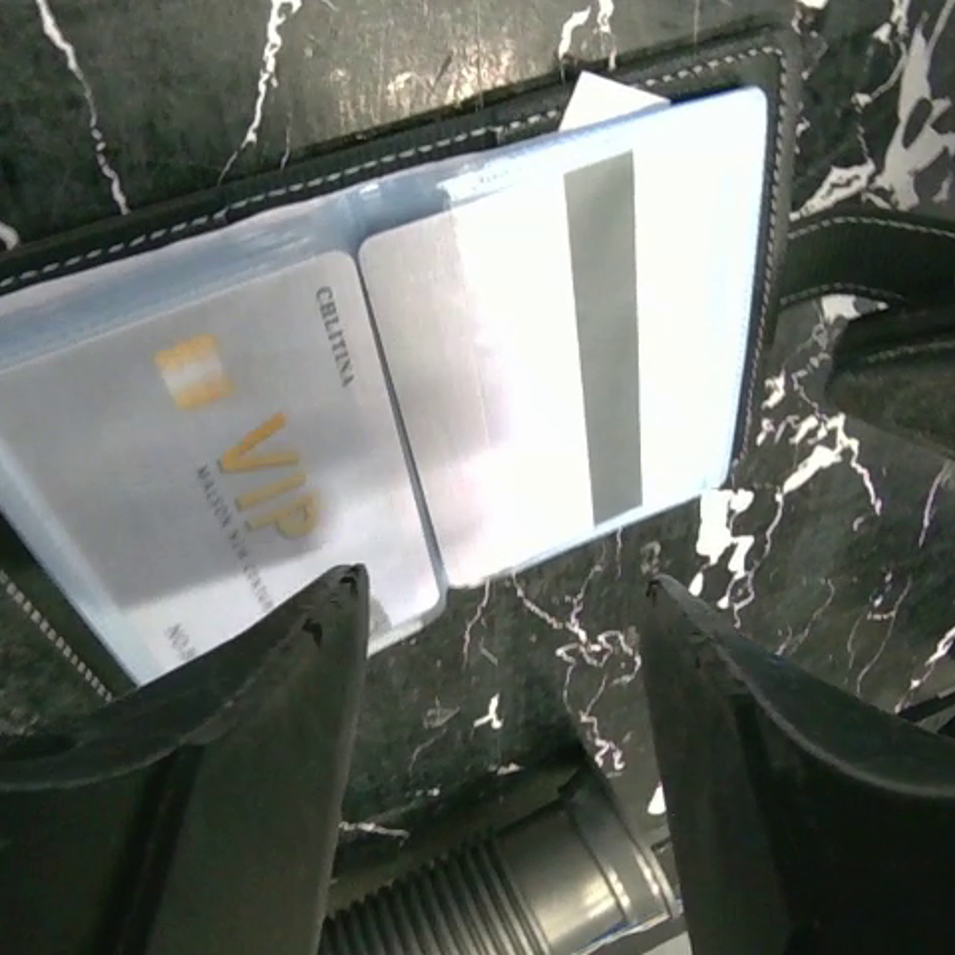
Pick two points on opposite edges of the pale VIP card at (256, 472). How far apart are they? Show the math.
Actual span ~ 6.0 cm
Opposite edges: (23, 535), (396, 435)
Apparent span = sqrt((396 - 23)**2 + (535 - 435)**2) = 386 px
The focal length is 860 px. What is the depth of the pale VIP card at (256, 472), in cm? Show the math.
Depth = focal length * actual span / apparent span = 860 * 6.0 / 386 = 13.4 cm
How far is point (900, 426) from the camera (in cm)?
17.3
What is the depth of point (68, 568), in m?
0.137
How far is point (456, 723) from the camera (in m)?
0.244
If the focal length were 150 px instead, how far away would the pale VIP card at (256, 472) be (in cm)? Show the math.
Depth = focal length * actual span / apparent span = 150 * 6.0 / 386 = 2.3 cm
